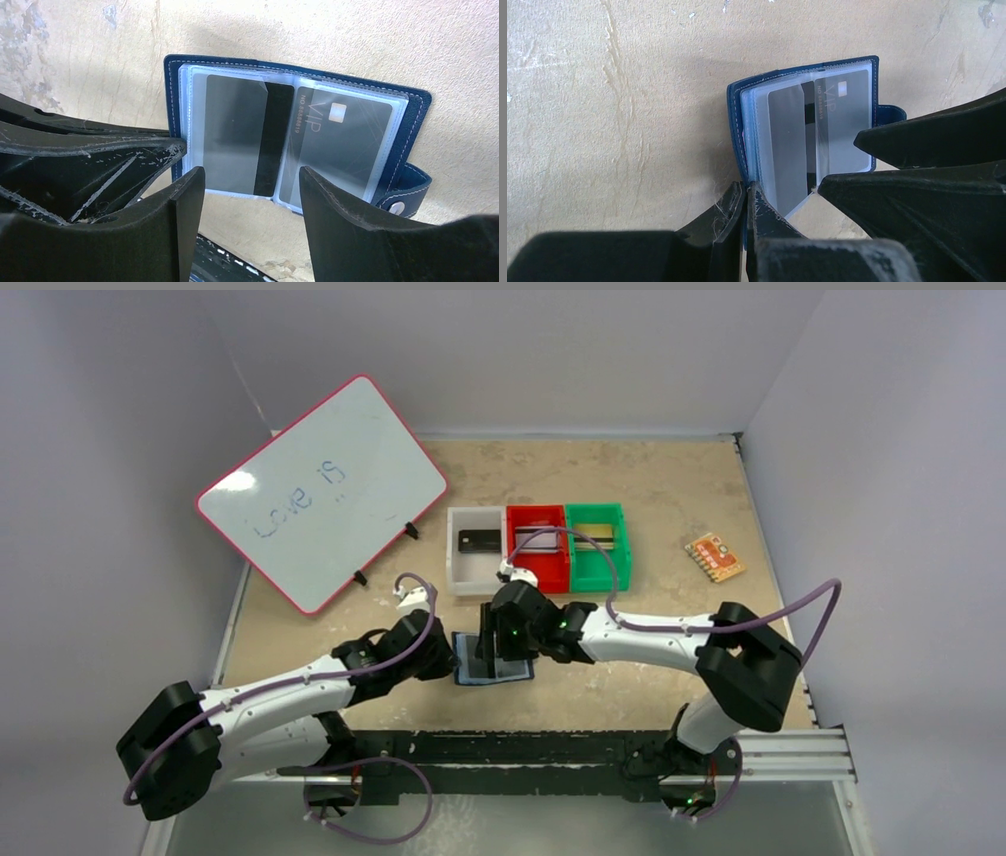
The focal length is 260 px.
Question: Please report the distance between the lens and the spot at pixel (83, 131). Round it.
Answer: I'd estimate 0.14 m.

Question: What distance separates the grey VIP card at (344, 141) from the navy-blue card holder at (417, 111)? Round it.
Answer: About 0.04 m, straight-line.

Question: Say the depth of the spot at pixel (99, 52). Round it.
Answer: It's roughly 0.23 m from the lens.

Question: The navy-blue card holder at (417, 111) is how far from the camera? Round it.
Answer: It's roughly 0.13 m from the lens.

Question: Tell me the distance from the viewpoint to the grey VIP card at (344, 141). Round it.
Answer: 0.15 m, roughly.

